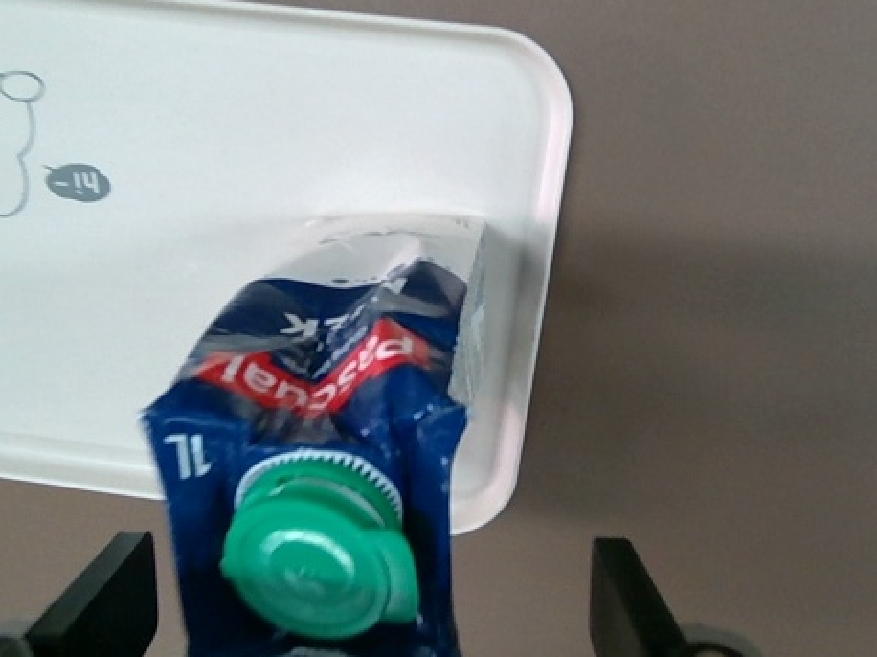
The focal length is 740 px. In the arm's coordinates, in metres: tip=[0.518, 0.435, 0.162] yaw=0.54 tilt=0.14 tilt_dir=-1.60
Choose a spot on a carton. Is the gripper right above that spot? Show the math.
Carton: at (330, 399)
Spot straight below the gripper: (380, 556)
Offset right in the image ≈ -0.009 m
Offset up in the image ≈ 0.037 m
Image right, in the arm's axes = (cos(yaw), sin(yaw)) = (cos(0.54), sin(0.54)) = (0.858, 0.514)
Image up, in the arm's axes = (-sin(yaw), cos(yaw)) = (-0.514, 0.858)
Move = offset right × image right + offset up × image up = -0.009 × (0.858, 0.514) + 0.037 × (-0.514, 0.858) = (-0.027, 0.027) m
Goal = tip + move = (0.518, 0.435) + (-0.027, 0.027) = (0.491, 0.462) m
Length of the move = √((-0.027)² + 0.027²) = 0.038 m
Lined up (within 0.02 m)? 0.038 ≥ 0.02, so no
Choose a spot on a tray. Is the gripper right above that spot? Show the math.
Tray: at (196, 207)
Spot straight below the gripper: (380, 556)
Offset right in the image ≈ -0.099 m
Offset up in the image ≈ 0.056 m
Image right, in the arm's axes = (cos(yaw), sin(yaw)) = (cos(0.54), sin(0.54)) = (0.858, 0.514)
Image up, in the arm's axes = (-sin(yaw), cos(yaw)) = (-0.514, 0.858)
Move = offset right × image right + offset up × image up = -0.099 × (0.858, 0.514) + 0.056 × (-0.514, 0.858) = (-0.114, -0.003) m
Goal = tip + move = (0.518, 0.435) + (-0.114, -0.003) = (0.404, 0.432) m
Length of the move = √((-0.114)² + (-0.003)²) = 0.114 m
Lined up (within 0.02 m)? 0.114 ≥ 0.02, so no
